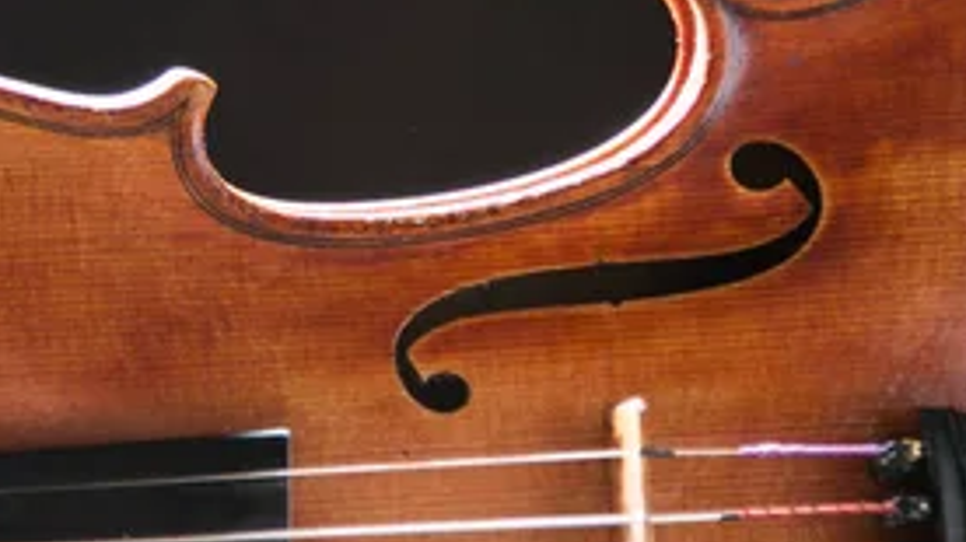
The f-hole at column 614, row 277 has a depth from the camera of 376mm.
The spot at pixel column 792, row 183 has a depth from the camera of 377mm.
The spot at pixel column 883, row 110 has a depth from the camera of 375mm.
The spot at pixel column 960, row 78 has a depth from the camera of 375mm.
The spot at pixel column 943, row 148 has a depth from the camera of 376mm.
The 3D distance between the spot at pixel column 943, row 148 and the f-hole at column 614, row 277 comes to 57mm.
Measured point to point, the spot at pixel column 883, row 110 and the spot at pixel column 792, row 183 are 19mm apart.
